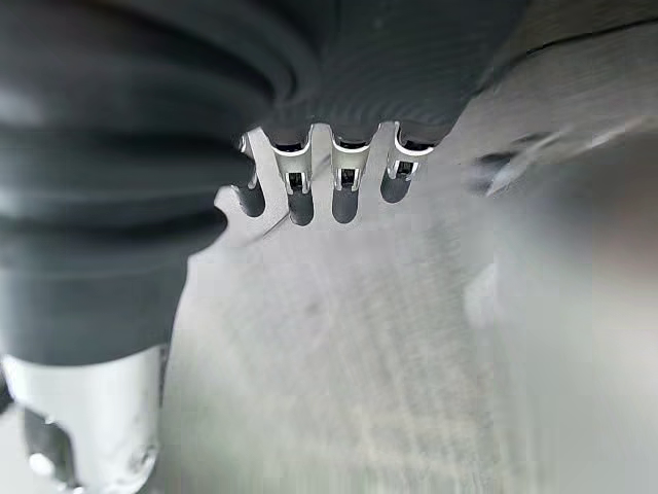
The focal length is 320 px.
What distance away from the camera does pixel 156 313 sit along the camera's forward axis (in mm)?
53

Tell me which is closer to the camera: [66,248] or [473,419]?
[66,248]

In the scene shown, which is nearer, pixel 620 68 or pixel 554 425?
pixel 620 68

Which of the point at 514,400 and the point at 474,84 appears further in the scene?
the point at 514,400

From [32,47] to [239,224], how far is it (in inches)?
31.30

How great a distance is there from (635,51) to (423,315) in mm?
507

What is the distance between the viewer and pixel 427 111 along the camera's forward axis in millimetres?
69

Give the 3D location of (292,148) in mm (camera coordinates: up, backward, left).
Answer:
(44, -124, 8)

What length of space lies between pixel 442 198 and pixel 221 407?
0.938 metres

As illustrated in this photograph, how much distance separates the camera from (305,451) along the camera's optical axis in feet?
3.119

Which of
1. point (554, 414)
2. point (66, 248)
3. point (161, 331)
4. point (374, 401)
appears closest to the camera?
point (66, 248)

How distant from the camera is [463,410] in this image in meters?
0.684

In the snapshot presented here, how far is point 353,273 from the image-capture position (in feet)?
2.325

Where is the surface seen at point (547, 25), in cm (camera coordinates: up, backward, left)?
(34.1, -45.7, -33.4)

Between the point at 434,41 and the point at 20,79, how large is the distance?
0.056 metres

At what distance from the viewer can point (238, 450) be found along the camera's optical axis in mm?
1106

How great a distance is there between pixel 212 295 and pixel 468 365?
676 mm

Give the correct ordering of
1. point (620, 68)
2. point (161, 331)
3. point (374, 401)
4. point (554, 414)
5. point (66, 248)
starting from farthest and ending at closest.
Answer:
point (374, 401)
point (554, 414)
point (620, 68)
point (161, 331)
point (66, 248)

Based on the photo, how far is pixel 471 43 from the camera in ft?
0.172

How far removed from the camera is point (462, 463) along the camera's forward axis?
0.724 meters

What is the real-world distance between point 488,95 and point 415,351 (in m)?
0.494

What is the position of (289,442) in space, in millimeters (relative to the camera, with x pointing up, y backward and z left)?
(-536, -972, 74)

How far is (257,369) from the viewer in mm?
940
